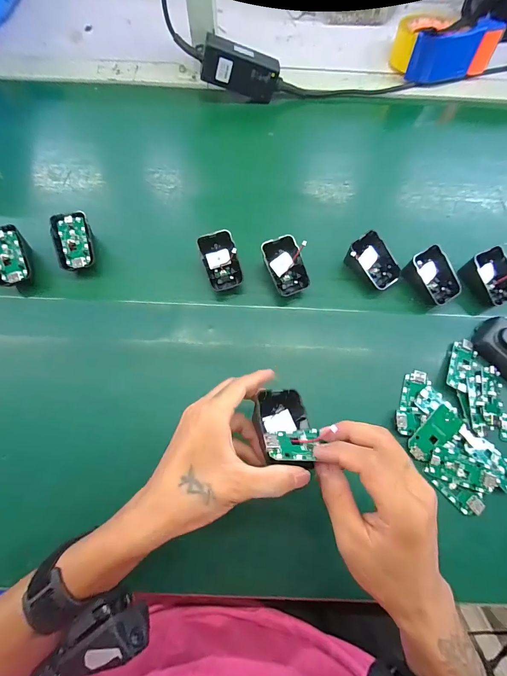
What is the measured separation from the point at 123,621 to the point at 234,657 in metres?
0.18

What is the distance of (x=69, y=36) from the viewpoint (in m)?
0.58

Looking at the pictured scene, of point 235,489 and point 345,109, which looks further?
point 345,109

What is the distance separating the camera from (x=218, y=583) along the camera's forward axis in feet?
1.19

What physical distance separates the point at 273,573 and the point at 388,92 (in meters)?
0.75

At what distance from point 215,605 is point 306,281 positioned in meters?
0.39

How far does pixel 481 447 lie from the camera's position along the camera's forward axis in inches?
13.53

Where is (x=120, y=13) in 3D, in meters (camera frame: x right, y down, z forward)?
(-0.259, -0.632, 0.619)

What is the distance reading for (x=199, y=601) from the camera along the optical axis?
358mm

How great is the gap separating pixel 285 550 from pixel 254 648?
94mm

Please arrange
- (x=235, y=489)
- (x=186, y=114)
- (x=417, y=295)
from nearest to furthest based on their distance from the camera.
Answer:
1. (x=235, y=489)
2. (x=417, y=295)
3. (x=186, y=114)

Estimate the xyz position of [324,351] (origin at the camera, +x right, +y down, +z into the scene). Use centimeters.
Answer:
(8.2, 1.6, 36.9)

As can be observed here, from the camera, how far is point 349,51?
0.58 meters

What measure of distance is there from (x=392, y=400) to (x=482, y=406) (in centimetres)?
9.5

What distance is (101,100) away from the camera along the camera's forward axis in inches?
21.46

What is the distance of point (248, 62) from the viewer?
1.561ft

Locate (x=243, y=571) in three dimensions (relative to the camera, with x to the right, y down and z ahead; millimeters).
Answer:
(-11, 275, 375)

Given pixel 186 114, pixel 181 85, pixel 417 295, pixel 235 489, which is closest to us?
pixel 235 489

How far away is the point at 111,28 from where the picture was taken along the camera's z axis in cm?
60.4

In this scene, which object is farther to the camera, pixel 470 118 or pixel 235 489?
pixel 470 118

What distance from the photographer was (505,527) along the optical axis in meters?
0.32

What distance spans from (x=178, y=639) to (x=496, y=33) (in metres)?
0.93

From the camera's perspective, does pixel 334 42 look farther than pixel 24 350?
Yes
